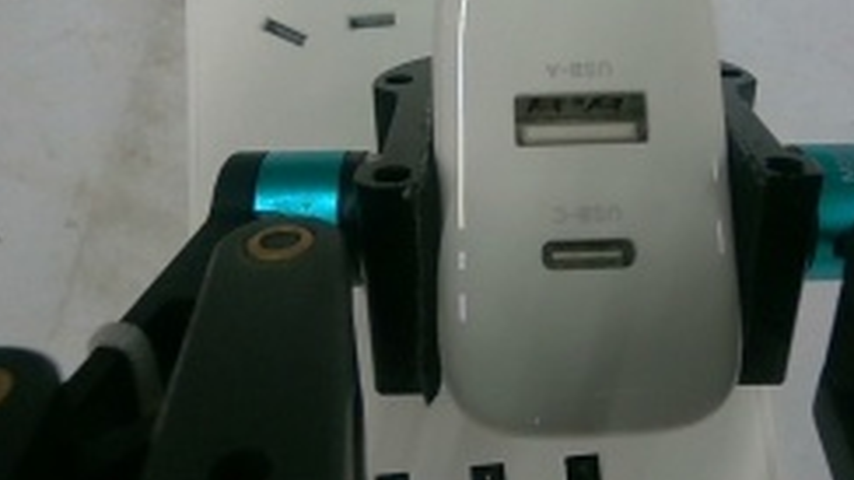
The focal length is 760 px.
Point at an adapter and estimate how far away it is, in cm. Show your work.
Position in the image: (586, 243)
Edges: (443, 189), (726, 184)
Apparent size = sqrt((726 - 443)^2 + (189 - 184)^2) = 283 px
Actual size: about 3.3 cm
Distance from the camera = focal length * actual size / apparent size = 760 * 3.3 / 283 = 8.9 cm
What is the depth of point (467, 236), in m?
0.087
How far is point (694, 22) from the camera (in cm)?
9.3
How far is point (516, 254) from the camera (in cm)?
8.6
